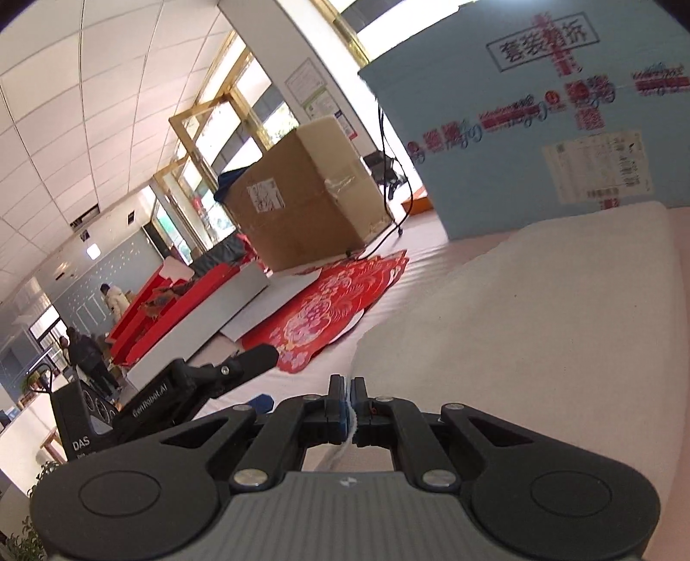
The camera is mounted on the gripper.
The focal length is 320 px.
Estimate the depth separation of the surface at (519, 174) relative to the surface at (562, 102). -> 90 mm
the camera and the bag at (538, 327) less than 160 mm apart? Write 1 for yes and 0 for no. -> 0
Of the surface at (149, 230) and the surface at (268, 124), is the latter farther from the camera? Write 1 for yes and 0 for no. -> 0
Estimate depth: the surface at (535, 219). -> 343 mm
Determine whether the surface at (345, 48) is positioned at a distance of less than 4000 mm from the camera. Write 1 for yes and 0 for no. -> 1
Compute the depth of the surface at (293, 196) in camera coordinates. -> 669 mm
Not the pixel distance, the real one: how far is the surface at (519, 174) from the bag at (538, 327)? -> 208 mm
